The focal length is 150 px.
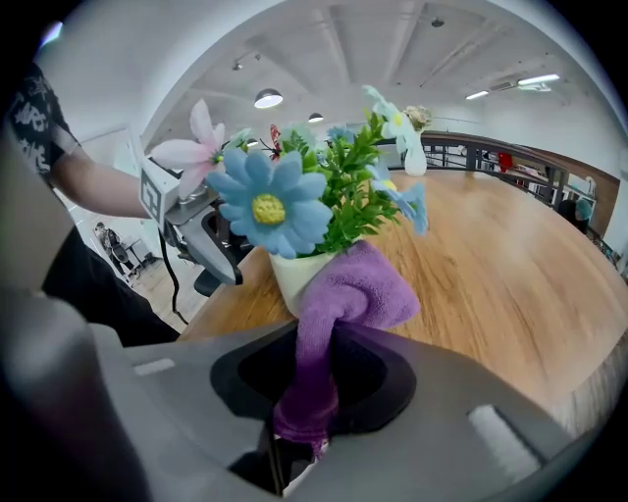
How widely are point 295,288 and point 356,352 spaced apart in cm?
7.7

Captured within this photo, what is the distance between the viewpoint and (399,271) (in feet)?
0.604

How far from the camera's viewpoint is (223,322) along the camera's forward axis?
0.163 metres

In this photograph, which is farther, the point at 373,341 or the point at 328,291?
the point at 328,291

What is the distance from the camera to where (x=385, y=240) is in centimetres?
24.3

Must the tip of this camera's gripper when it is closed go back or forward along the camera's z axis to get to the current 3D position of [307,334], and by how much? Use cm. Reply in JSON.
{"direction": "back", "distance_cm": 2.2}

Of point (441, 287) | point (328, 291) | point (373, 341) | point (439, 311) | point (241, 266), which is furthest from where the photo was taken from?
point (241, 266)

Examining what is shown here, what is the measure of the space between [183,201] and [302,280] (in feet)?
0.527

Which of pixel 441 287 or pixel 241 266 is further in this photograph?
pixel 241 266

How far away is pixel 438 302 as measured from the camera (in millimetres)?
129

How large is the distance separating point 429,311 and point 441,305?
16 mm

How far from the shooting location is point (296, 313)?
0.151m

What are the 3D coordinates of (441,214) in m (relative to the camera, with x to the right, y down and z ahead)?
(0.282, -0.077, 0.274)

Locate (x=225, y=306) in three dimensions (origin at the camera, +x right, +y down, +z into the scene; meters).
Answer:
(-0.131, 0.084, 0.185)

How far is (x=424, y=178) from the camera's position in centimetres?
52.1

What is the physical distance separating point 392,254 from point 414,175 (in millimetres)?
611

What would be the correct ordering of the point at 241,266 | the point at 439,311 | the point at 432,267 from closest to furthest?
the point at 439,311 → the point at 432,267 → the point at 241,266

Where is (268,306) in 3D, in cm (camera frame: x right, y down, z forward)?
(-6.1, 7.3, 17.5)

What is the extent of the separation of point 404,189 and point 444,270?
1.223 ft

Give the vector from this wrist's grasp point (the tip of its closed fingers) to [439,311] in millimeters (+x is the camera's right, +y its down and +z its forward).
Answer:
(133, 12, 14)

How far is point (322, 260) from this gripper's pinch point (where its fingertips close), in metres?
0.047

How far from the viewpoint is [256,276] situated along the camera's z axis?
0.751 feet

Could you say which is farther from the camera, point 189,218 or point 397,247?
point 397,247

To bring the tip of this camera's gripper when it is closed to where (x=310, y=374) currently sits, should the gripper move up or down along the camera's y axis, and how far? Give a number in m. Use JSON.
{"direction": "down", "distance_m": 0.032}

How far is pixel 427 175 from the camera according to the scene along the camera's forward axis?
57.2 cm

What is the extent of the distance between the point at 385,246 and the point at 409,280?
0.078 metres

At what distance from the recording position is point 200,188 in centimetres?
14.4
